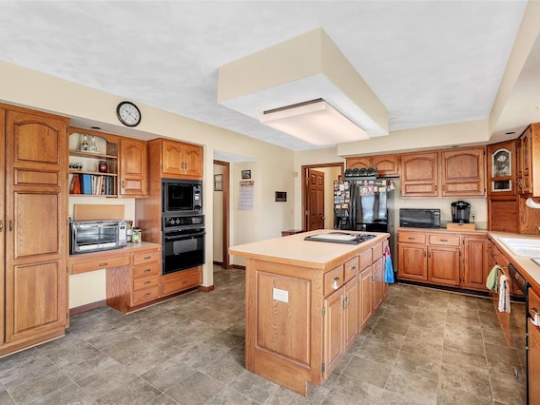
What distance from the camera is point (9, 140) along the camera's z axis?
2.38 meters

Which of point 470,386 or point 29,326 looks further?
point 29,326

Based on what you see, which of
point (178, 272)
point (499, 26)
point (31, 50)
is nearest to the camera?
point (499, 26)

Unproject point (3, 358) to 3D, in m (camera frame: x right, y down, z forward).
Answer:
(-2.28, 1.34, 2.35)

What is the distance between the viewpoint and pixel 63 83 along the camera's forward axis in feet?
8.67

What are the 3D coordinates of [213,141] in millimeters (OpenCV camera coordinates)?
(-867, -940, 4215)

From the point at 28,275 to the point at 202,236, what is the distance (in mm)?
1959

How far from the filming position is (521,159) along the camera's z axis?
342cm

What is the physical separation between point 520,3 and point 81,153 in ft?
13.0

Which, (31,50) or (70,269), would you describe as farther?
(70,269)

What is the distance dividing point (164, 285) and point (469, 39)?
13.2 ft

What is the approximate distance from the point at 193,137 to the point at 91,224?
1694 millimetres

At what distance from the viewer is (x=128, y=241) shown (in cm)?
370

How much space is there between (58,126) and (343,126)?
2756mm

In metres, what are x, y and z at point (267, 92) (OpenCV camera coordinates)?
(-0.02, -0.86, 2.16)

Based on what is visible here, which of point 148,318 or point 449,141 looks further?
point 449,141

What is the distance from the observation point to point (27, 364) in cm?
227

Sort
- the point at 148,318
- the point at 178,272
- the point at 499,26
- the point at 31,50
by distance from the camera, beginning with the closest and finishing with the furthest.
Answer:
the point at 499,26, the point at 31,50, the point at 148,318, the point at 178,272

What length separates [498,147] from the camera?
3902 millimetres

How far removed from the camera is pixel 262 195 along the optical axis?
528 cm

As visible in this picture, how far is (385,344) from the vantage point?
2.57 meters

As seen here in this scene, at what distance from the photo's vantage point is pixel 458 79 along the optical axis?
8.62 feet

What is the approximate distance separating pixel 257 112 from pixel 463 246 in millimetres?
3592
